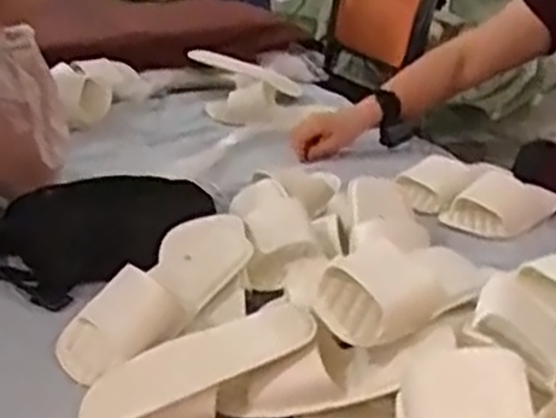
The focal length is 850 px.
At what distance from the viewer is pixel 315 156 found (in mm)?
1452

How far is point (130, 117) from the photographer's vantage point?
159.8 centimetres

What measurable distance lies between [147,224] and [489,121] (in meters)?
1.642

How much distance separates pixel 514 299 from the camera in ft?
2.796

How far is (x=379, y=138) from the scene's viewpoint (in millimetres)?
1499

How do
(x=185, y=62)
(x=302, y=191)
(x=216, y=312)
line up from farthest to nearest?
(x=185, y=62)
(x=302, y=191)
(x=216, y=312)

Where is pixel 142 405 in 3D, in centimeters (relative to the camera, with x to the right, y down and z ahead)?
(-12.6, 18.2, 79.2)

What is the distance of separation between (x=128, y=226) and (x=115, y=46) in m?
0.752

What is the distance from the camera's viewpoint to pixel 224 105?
63.55 inches

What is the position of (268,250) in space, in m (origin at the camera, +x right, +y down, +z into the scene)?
(-0.012, 0.049, 1.014)

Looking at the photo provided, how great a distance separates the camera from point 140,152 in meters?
1.407

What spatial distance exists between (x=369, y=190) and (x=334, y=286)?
0.320 meters

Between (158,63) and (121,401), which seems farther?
(158,63)

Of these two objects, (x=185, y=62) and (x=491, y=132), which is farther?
(x=491, y=132)

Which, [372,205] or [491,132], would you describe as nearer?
[372,205]

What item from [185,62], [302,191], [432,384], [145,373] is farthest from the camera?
[185,62]

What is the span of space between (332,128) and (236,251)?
0.561 metres

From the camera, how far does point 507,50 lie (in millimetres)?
1573

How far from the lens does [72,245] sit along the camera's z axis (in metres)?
1.002

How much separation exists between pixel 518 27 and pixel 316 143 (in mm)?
433

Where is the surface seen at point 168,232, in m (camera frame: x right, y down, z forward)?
(-0.134, 0.029, 1.037)

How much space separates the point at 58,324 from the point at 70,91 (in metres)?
0.667

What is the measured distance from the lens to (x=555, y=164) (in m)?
1.588
